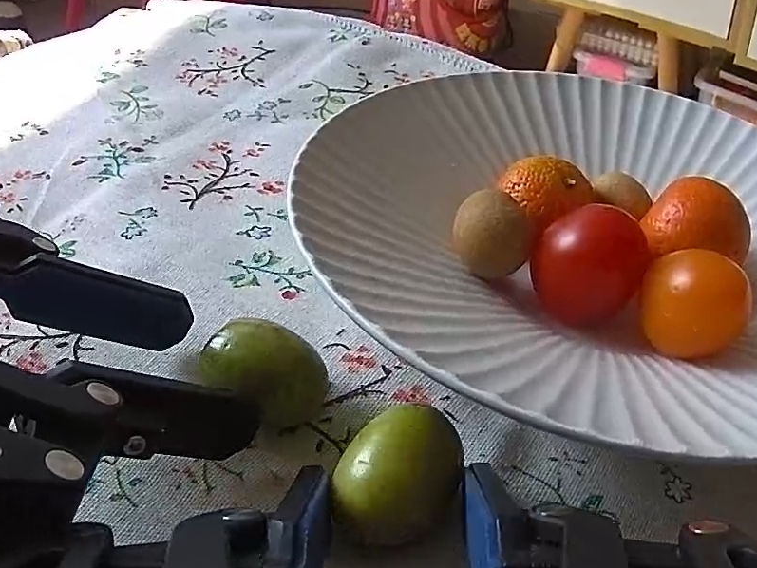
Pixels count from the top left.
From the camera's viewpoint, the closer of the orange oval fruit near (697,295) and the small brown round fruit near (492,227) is the orange oval fruit.
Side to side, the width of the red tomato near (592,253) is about 0.04 meters.
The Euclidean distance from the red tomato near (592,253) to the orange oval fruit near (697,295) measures 0.03 meters.
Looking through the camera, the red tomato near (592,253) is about 0.20 meters away.
